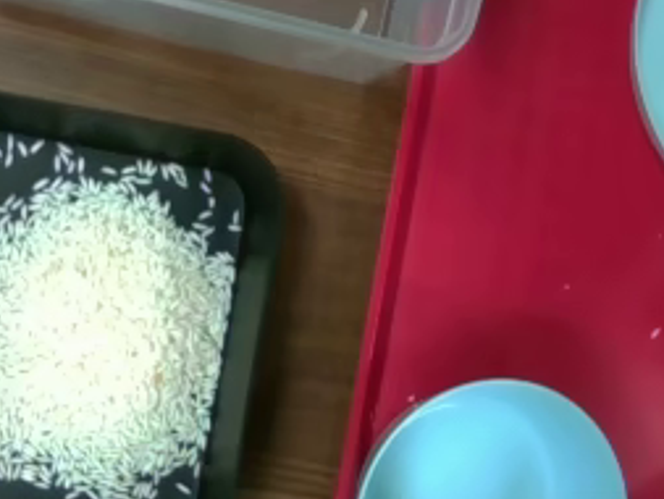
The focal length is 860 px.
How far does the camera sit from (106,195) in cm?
36.2

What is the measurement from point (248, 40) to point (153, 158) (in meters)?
0.066

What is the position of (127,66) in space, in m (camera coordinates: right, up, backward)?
(-0.087, 0.078, -0.368)

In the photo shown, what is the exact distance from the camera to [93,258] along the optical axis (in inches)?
14.15

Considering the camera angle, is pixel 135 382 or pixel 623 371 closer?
pixel 135 382

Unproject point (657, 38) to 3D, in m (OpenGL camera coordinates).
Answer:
(0.165, 0.107, -0.414)

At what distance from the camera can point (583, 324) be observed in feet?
1.328

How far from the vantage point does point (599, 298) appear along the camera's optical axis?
0.407 m

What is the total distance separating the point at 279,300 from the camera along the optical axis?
0.379 m

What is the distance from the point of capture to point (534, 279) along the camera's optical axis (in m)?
0.400

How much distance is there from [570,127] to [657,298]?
95 mm

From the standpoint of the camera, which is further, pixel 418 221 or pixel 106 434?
pixel 418 221

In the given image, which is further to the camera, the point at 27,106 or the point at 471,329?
the point at 471,329

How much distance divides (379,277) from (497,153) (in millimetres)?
83

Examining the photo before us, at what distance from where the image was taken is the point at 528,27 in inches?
15.86

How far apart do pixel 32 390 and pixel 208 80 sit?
0.482 ft

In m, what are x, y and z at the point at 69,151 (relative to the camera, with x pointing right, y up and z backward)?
(-0.107, 0.041, -0.359)

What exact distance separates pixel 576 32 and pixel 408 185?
0.385 feet

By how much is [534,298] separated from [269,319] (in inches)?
4.92

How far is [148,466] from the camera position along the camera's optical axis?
0.362 meters

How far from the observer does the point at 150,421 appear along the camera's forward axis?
36.3cm
